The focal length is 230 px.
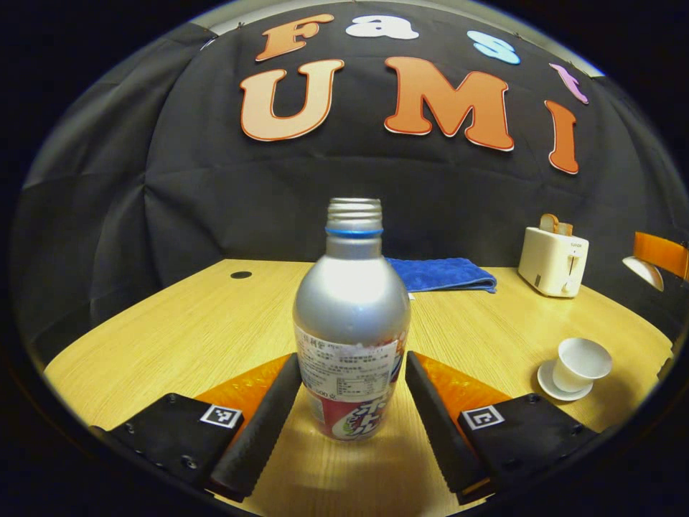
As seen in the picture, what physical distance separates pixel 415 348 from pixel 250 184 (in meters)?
0.460

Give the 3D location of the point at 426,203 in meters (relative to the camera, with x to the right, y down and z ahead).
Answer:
(0.169, -0.130, 0.442)

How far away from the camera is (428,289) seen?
375 mm

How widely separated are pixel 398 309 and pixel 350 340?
25 millimetres

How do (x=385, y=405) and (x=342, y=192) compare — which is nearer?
(x=385, y=405)

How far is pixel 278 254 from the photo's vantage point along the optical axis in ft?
1.671

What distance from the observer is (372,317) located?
0.085 meters

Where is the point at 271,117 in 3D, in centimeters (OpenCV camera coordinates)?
(-15.7, -33.9, 38.2)

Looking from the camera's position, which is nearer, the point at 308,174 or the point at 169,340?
the point at 169,340

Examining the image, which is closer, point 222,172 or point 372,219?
point 372,219

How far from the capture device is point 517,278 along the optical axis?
0.430m

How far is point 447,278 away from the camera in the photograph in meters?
0.387

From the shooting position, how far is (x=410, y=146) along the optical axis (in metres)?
0.392

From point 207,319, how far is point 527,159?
748 mm

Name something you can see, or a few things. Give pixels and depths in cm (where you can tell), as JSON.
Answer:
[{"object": "table", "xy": [179, 337], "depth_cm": 21.8}, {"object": "bottle", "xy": [352, 337], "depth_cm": 8.4}, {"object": "cup", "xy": [580, 362]}, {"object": "lid", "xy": [643, 271]}]

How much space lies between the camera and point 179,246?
492mm

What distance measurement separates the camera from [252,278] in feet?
1.379

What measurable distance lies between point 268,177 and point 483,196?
471 millimetres
